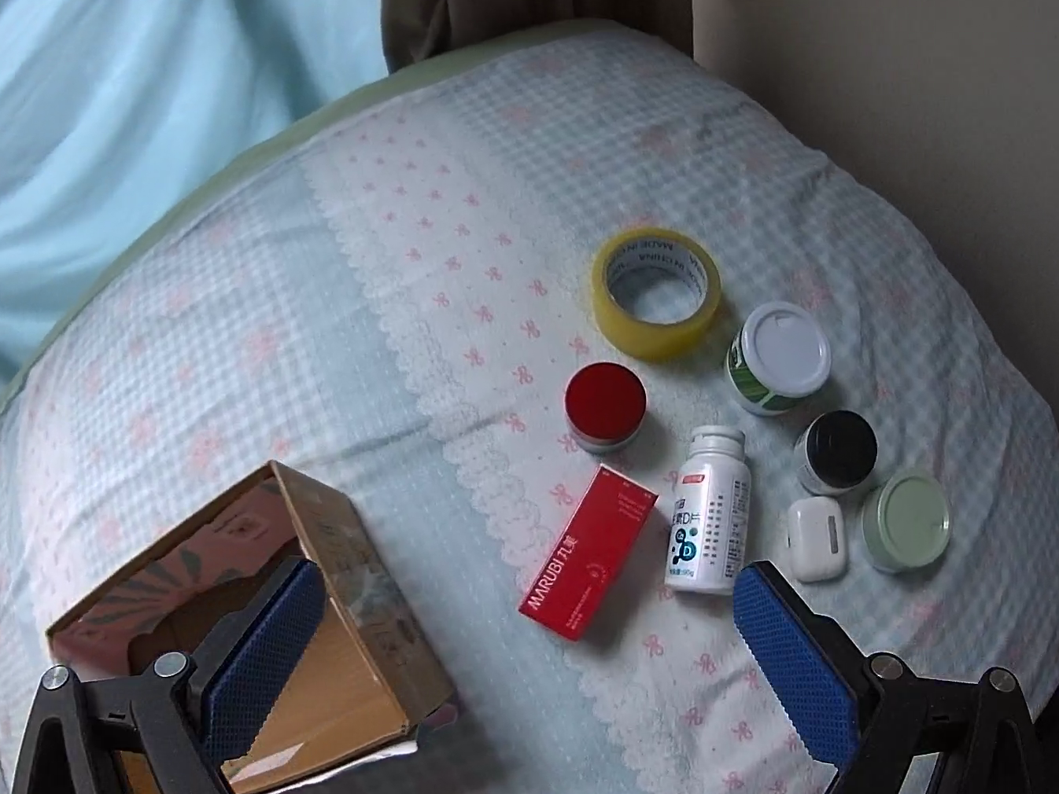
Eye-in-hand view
Would turning the camera to the right make the open cardboard box at 343,574 drift toward the edge of the frame?
Answer:
yes
After turning the image 90 degrees counterclockwise, is the yellow tape roll above or below the black-lidded jar at 839,452?
Answer:
below
